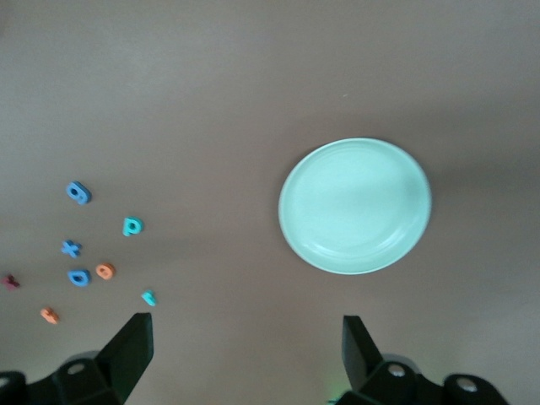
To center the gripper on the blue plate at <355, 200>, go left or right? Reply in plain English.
The lateral correction needed for the blue plate at <355, 200> is to the right.
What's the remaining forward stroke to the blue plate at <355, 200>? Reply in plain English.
The axial distance from the jaws to the blue plate at <355, 200> is 11.6 inches.
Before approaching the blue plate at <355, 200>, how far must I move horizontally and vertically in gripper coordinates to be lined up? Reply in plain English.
The in-plane displacement from the gripper axis to the blue plate at <355, 200> amounts to 5.1 inches right and 1.2 inches up.
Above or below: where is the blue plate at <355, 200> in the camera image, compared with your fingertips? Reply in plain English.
In the camera image, the blue plate at <355, 200> is above the fingertips.
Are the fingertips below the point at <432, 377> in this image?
No.
